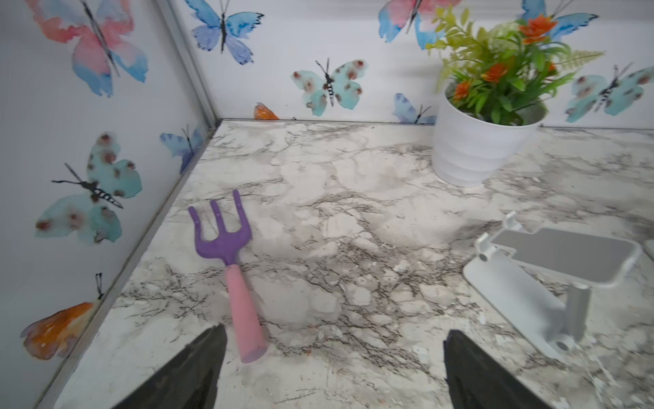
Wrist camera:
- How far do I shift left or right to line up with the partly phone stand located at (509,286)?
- 218mm right
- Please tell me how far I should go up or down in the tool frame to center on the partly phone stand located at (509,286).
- 116mm down
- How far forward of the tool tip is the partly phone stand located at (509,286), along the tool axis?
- About 146mm
